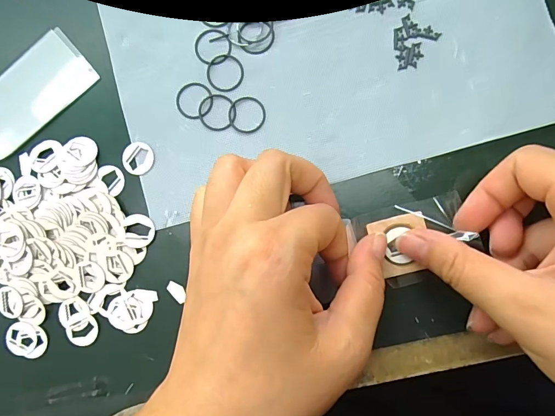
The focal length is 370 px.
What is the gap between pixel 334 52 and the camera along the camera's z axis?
0.671 ft

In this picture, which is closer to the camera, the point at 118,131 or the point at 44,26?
the point at 118,131

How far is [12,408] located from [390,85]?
0.893 ft

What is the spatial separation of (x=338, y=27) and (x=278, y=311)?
0.519 feet

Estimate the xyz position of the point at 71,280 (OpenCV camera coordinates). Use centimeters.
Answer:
(-11.3, 4.0, 20.3)

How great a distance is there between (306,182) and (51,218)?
0.140 metres

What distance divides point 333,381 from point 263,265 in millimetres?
52

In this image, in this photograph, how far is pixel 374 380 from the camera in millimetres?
192

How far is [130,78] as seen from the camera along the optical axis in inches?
8.35

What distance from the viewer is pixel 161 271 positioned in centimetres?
20.3

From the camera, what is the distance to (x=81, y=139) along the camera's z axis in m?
0.211

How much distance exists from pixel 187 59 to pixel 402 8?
12.2 centimetres

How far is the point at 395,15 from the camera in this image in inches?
8.01

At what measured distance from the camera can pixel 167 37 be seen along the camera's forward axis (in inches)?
8.37

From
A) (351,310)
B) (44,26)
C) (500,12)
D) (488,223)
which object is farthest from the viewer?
(44,26)

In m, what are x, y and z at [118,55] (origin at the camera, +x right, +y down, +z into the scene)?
(-0.091, -0.088, 0.213)

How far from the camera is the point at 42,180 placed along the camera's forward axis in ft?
0.687

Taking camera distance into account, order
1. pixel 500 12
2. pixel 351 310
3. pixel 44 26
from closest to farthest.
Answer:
pixel 351 310, pixel 500 12, pixel 44 26

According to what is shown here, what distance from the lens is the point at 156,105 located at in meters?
0.210

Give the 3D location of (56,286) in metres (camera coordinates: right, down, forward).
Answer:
(-0.121, 0.043, 0.203)

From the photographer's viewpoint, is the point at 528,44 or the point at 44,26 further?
the point at 44,26

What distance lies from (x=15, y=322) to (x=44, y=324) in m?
0.017
